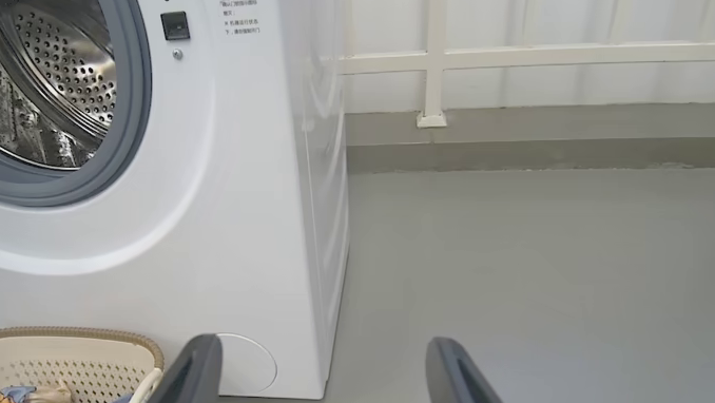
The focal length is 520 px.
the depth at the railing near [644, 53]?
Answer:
120.5cm.
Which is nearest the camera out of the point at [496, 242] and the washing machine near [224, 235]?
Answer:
The washing machine near [224, 235].
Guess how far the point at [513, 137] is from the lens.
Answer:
122.9cm.
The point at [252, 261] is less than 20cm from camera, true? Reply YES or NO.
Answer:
NO.
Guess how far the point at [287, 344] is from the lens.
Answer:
57.3cm.
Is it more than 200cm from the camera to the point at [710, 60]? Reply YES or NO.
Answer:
NO.
